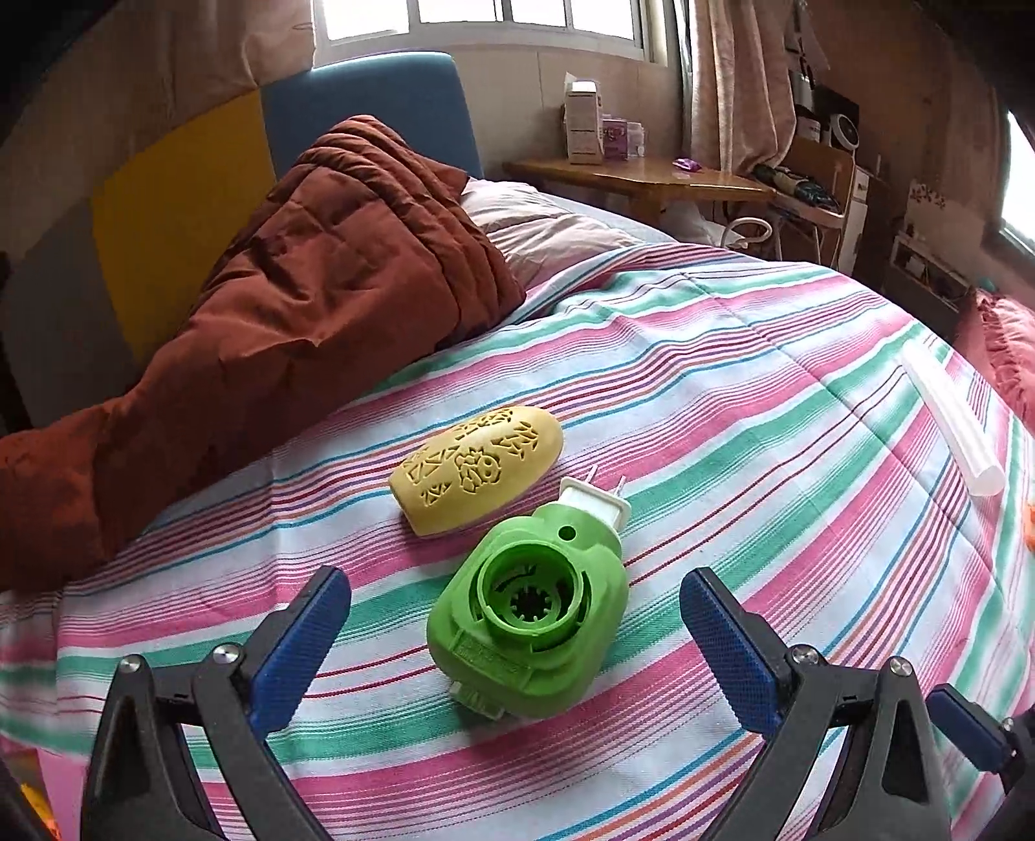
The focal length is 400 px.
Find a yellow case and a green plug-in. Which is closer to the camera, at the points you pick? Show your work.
Yellow case: at (479, 468), depth ~ 14.5 cm
Green plug-in: at (531, 621), depth ~ 9.6 cm
Comparison: 9.6 < 14.5
Answer: green plug-in
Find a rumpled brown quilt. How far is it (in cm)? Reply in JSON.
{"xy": [291, 291], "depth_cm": 20.4}
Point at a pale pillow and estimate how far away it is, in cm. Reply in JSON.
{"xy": [543, 226], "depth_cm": 34.5}
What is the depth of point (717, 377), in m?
0.20
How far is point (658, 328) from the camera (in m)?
0.24
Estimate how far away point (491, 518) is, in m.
0.16
